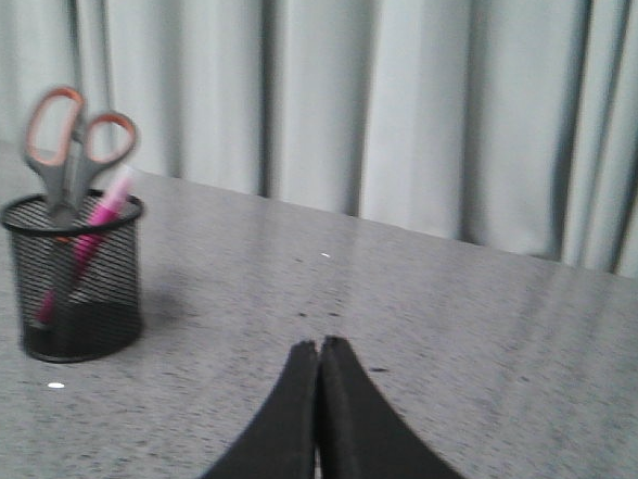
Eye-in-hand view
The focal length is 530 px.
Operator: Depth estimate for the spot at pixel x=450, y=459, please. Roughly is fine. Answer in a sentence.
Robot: The camera is separated from the spot at pixel x=450, y=459 by 0.30 m.
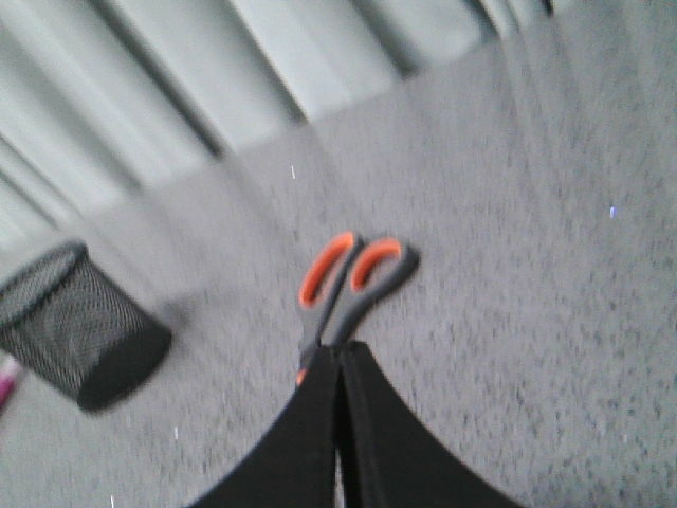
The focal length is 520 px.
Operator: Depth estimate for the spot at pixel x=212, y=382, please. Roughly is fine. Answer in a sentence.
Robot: The camera is separated from the spot at pixel x=212, y=382 by 0.33 m.
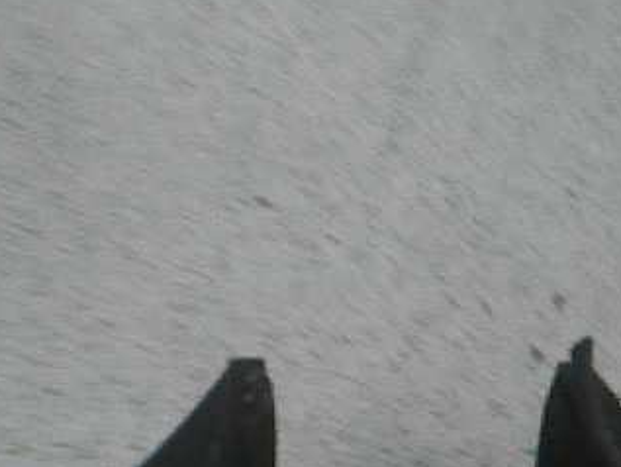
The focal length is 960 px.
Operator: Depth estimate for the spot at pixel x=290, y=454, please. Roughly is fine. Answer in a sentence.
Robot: The camera is separated from the spot at pixel x=290, y=454 by 0.30 m.
